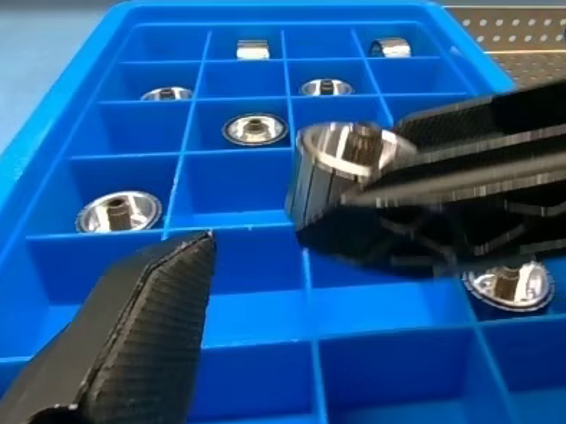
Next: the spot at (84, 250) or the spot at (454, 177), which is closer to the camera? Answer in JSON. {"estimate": "spot at (454, 177)"}
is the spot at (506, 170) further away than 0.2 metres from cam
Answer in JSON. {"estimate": false}
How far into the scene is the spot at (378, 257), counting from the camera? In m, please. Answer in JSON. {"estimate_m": 0.12}
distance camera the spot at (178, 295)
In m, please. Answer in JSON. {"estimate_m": 0.09}
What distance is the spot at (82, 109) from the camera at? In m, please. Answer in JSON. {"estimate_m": 0.28}
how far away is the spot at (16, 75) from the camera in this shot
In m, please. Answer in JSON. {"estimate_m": 0.41}
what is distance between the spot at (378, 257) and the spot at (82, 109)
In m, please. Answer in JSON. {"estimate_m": 0.20}
